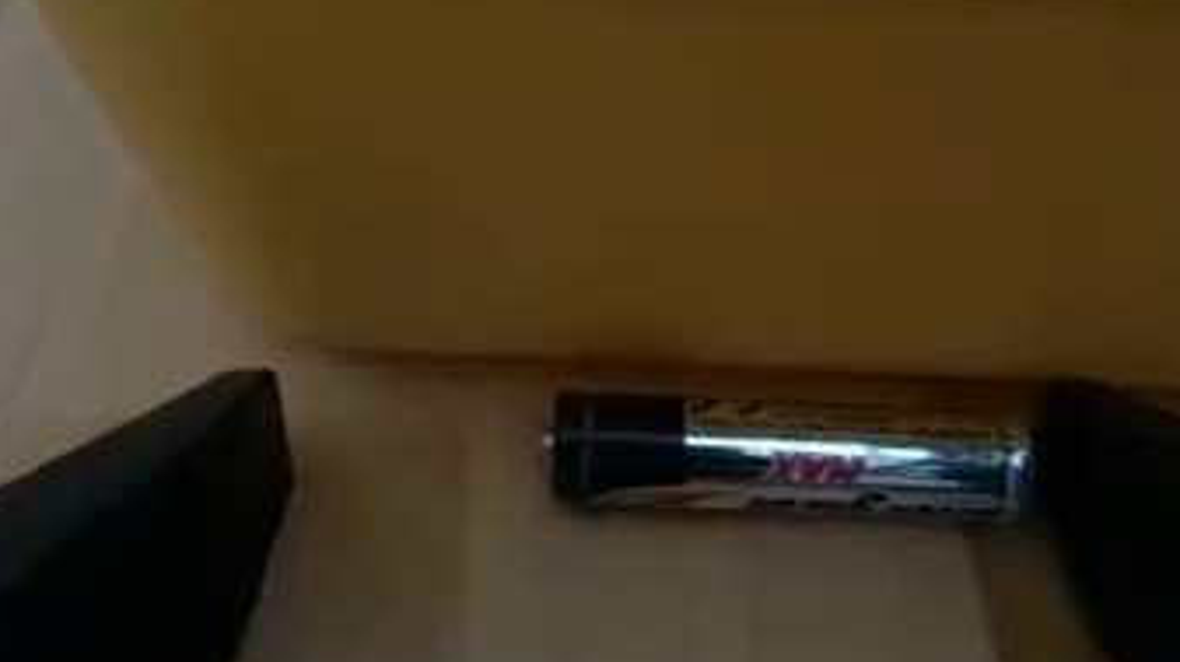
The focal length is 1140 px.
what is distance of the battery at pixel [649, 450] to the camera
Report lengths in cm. About 9.8 cm.
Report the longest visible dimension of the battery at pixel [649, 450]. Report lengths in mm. About 42 mm.
